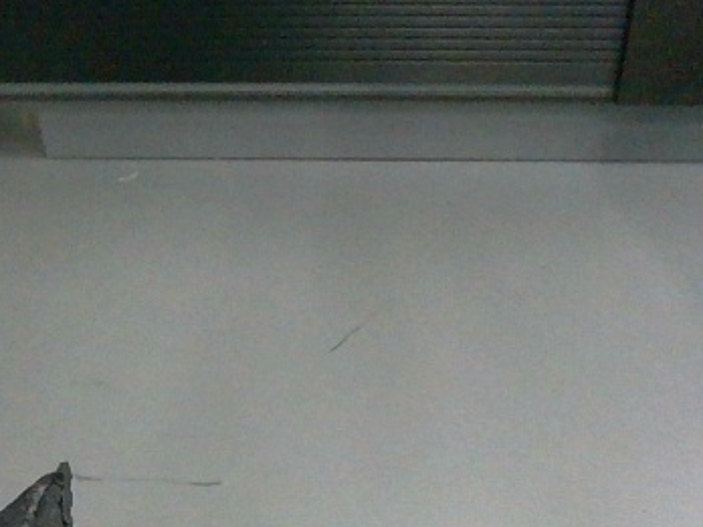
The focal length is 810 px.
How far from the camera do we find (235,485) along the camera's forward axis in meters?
0.930

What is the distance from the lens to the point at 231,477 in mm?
944

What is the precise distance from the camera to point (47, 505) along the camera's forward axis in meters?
0.090

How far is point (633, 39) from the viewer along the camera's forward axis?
1653 mm

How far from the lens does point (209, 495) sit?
0.918 m

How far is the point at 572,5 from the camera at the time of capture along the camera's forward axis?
165.0 centimetres
